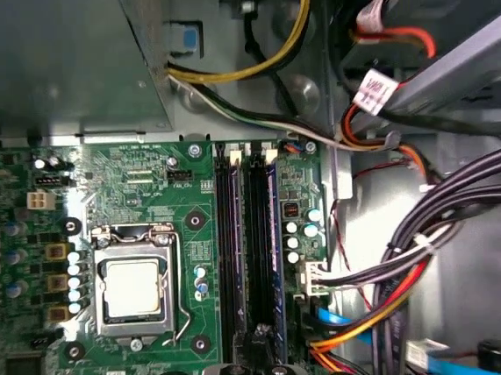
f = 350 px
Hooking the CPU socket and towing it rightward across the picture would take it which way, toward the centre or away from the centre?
toward the centre
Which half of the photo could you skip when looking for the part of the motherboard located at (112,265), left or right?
right
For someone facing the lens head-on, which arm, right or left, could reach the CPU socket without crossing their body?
right
